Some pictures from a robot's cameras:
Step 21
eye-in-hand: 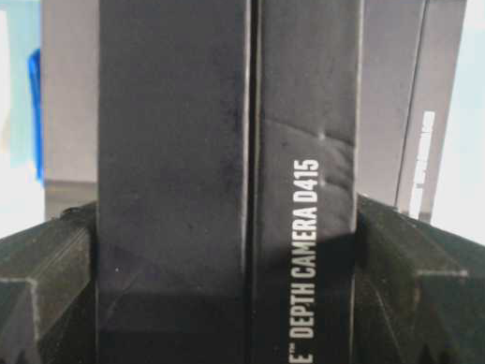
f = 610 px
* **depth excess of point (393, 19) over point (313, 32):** 18.6 cm.
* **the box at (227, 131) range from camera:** 12.1 cm.
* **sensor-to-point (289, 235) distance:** 12.5 cm.
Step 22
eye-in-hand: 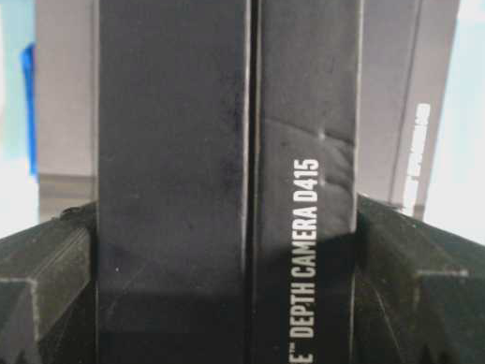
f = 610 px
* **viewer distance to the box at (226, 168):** 12.2 cm.
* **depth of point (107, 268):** 12.5 cm.
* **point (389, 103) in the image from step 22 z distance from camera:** 31.8 cm.
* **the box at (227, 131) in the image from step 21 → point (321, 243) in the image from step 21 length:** 3.0 cm.
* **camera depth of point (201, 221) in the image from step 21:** 12.4 cm.
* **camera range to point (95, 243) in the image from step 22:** 11.9 cm.
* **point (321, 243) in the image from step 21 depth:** 12.6 cm.
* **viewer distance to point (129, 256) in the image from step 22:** 12.5 cm.
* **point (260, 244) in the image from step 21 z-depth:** 12.5 cm.
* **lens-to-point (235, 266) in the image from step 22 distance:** 12.5 cm.
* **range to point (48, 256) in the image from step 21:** 10.1 cm.
